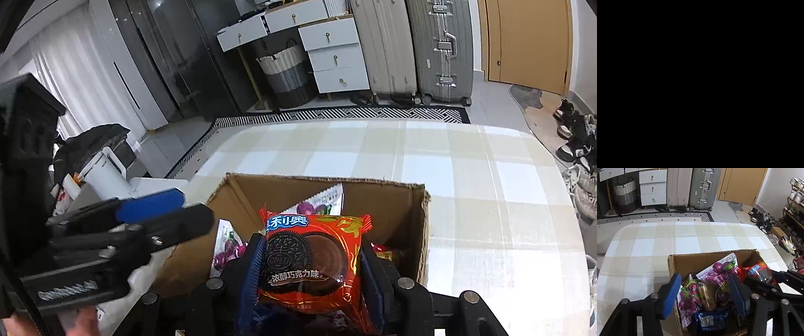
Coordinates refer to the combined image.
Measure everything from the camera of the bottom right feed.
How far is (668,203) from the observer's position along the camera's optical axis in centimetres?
125.5

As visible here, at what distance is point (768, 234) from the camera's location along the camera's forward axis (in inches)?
49.63

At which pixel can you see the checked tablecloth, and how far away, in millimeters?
(673,243), 348 millimeters

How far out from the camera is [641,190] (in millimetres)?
1008

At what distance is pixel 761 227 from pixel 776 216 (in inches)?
26.31

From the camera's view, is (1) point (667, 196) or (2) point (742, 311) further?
(1) point (667, 196)

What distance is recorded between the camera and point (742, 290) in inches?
3.31

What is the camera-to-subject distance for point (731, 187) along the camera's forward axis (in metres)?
1.65

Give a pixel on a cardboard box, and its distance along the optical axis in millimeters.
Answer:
[701,260], 210 millimeters

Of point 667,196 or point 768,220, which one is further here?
point 768,220

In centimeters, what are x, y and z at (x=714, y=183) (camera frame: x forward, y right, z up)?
(112.8, 16.3, 86.0)

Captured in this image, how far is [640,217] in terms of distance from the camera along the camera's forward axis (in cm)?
117.2

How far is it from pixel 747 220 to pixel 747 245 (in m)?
1.28

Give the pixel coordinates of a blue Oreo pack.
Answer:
(711, 320)

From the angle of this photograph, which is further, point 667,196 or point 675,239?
point 667,196

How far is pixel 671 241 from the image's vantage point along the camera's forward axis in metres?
0.35

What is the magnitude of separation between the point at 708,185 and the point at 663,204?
2.129 ft

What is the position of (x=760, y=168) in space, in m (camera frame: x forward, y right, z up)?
(1.337, 1.144, 1.615)

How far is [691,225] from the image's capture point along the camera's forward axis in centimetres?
42.9

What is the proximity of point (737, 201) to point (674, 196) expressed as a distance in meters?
1.34
